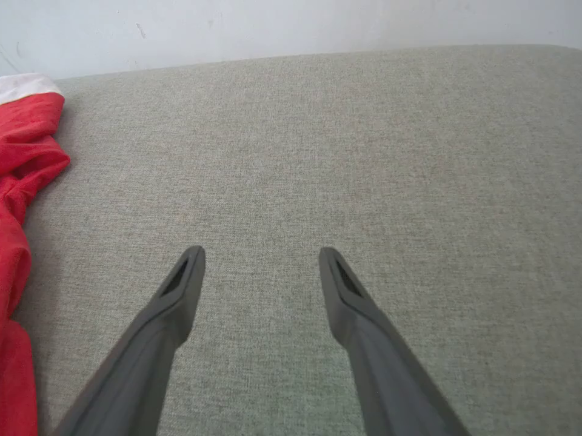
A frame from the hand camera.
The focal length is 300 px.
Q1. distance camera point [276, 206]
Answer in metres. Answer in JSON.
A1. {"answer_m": 0.190}

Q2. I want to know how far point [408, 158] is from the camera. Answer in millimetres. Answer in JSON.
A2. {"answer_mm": 213}

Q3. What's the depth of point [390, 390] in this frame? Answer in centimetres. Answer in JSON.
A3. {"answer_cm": 6.8}

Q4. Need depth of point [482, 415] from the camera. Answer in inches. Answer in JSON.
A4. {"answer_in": 5.1}

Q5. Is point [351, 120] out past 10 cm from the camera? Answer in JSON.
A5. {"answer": true}

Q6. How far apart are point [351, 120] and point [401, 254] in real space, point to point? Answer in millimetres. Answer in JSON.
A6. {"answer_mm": 119}

